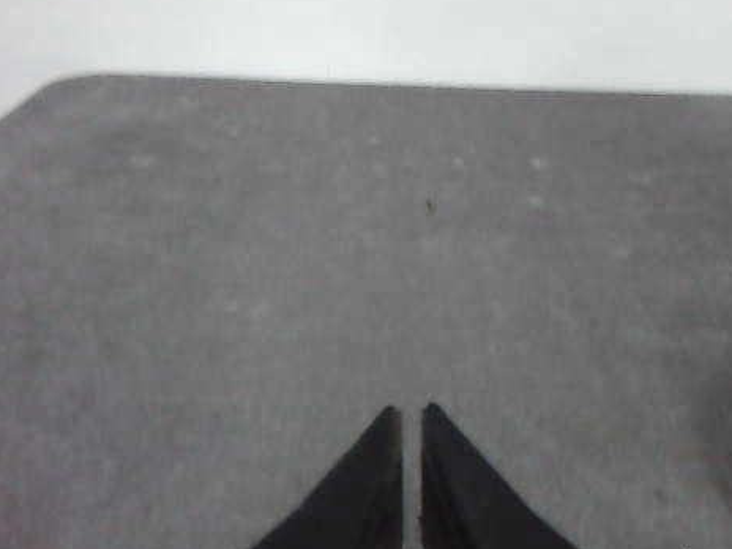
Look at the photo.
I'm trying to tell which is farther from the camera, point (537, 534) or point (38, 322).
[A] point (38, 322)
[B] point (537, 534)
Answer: [A] point (38, 322)
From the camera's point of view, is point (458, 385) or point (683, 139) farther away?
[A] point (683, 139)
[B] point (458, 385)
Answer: [A] point (683, 139)
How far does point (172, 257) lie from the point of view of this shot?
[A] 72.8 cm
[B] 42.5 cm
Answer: [B] 42.5 cm
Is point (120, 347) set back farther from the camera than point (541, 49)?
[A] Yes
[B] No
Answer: [B] No
